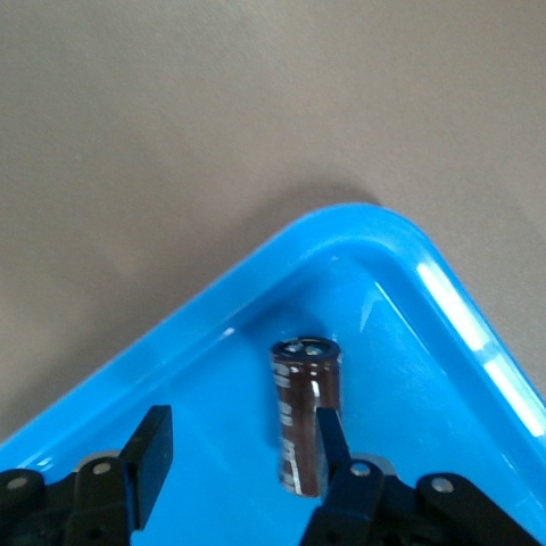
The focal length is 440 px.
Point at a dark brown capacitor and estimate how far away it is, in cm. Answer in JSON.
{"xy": [306, 413], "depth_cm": 17.4}
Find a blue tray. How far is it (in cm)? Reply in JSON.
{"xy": [448, 377], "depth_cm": 19.7}
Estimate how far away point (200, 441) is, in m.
0.213
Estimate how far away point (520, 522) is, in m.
0.209
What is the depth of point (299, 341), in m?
0.191
